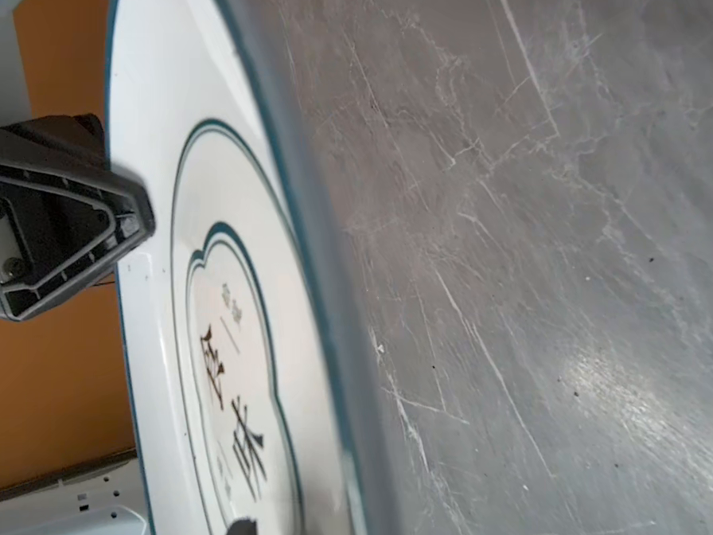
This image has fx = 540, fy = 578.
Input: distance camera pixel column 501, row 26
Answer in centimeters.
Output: Looks like 27.8 centimeters.
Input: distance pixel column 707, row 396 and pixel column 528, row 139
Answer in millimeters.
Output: Around 129 millimeters, point to point.
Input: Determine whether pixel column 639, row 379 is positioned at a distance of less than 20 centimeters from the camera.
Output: no
